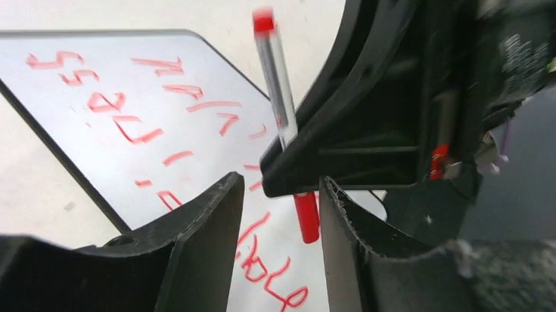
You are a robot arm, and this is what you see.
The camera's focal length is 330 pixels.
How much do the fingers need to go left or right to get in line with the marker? 0.5 centimeters left
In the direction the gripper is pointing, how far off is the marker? 3.9 centimeters
